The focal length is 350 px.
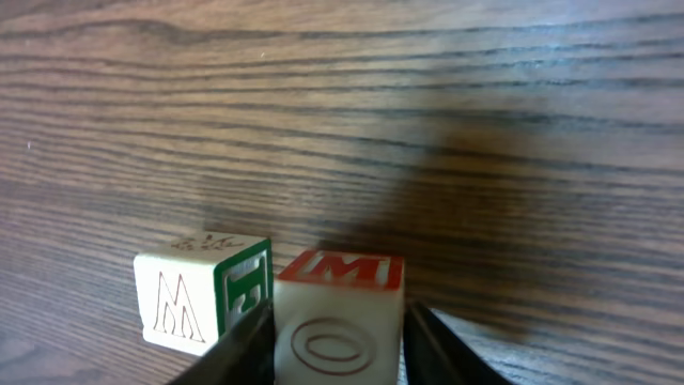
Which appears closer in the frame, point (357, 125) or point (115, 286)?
point (357, 125)

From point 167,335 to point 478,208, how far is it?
0.321ft

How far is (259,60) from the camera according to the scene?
0.111m

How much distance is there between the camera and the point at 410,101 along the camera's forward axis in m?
0.097

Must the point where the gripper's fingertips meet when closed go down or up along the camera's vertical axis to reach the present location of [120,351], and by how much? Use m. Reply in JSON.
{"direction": "down", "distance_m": 0.040}

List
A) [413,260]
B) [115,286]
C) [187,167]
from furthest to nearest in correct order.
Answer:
[115,286], [187,167], [413,260]

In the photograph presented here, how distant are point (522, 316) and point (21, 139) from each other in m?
0.219

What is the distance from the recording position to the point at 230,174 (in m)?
0.122

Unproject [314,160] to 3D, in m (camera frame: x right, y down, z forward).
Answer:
(-0.008, -0.009, 0.110)

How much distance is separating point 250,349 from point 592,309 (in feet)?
0.281

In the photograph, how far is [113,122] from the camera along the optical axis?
0.139 m

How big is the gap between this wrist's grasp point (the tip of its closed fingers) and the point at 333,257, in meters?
0.017

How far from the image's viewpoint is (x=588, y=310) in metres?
0.089

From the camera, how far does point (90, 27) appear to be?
135mm

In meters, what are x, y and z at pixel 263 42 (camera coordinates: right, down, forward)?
(-0.024, -0.047, 0.110)

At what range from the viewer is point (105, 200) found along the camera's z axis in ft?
0.484

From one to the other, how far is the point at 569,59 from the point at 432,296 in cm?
7.2

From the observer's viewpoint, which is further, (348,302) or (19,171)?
(19,171)

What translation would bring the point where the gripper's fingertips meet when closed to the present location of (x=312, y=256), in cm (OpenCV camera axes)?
(-0.8, -1.6, 0.7)

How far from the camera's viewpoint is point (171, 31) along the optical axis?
0.400 ft

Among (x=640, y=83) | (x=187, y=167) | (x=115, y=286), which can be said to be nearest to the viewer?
(x=640, y=83)

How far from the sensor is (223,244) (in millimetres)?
111

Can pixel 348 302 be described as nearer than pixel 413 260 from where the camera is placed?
Yes

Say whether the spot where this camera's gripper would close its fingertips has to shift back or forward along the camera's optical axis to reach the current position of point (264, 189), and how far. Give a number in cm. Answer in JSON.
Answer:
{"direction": "forward", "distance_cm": 2.3}

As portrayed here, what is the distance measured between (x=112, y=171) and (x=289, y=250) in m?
0.086

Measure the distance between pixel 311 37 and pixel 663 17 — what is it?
8.4cm

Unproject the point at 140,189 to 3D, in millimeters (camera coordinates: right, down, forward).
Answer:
(-80, 0, 139)
